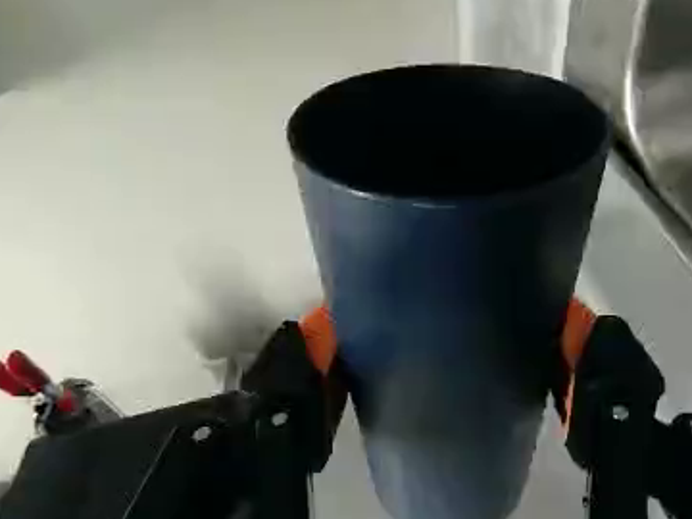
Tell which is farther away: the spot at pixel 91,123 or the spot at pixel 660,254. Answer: The spot at pixel 91,123.
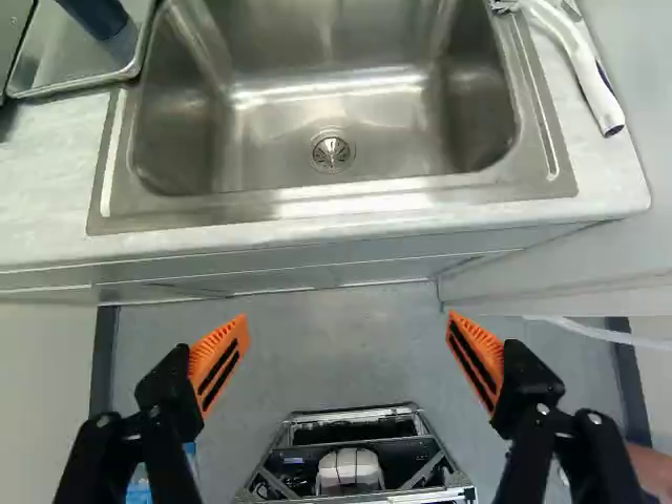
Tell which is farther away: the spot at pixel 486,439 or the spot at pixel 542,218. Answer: The spot at pixel 486,439.
